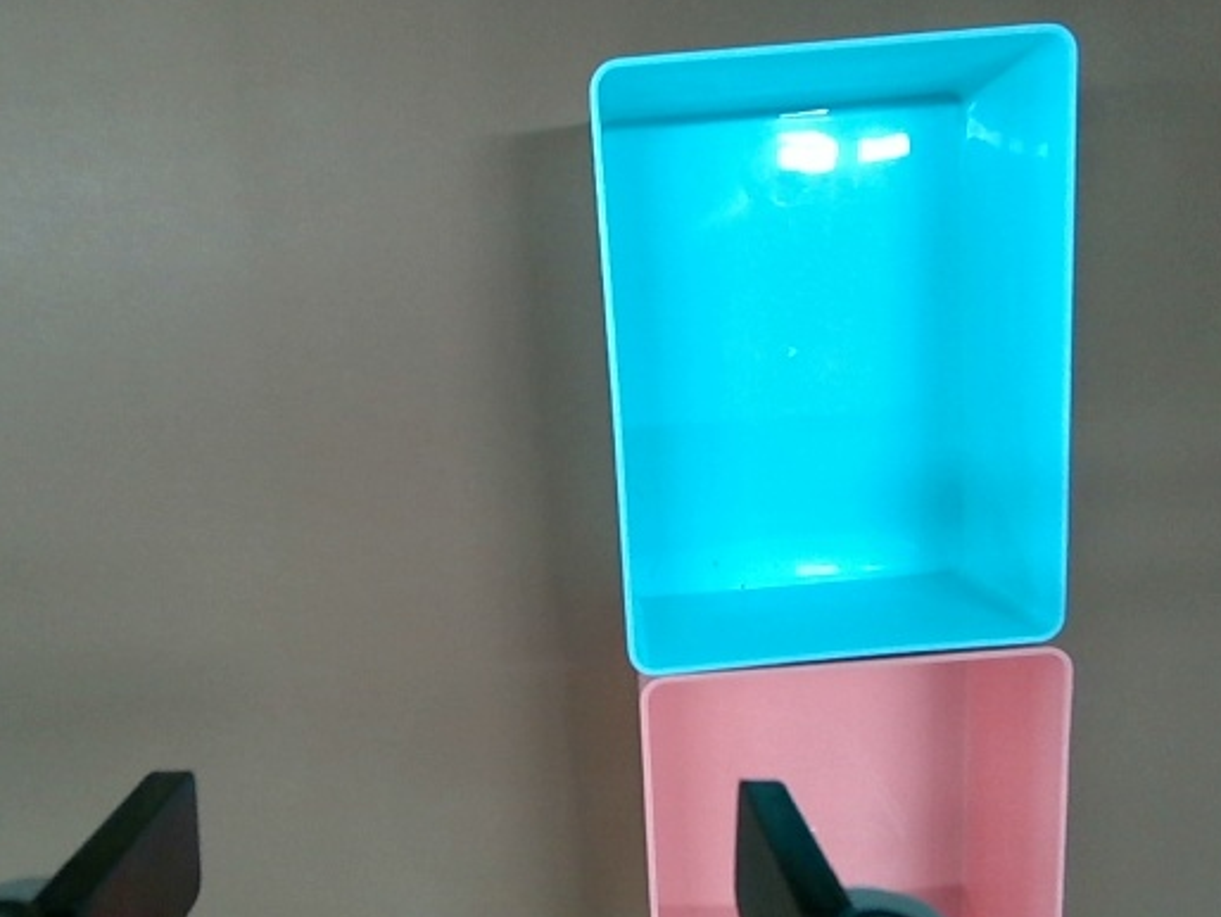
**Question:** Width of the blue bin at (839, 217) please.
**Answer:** 25.3 cm.

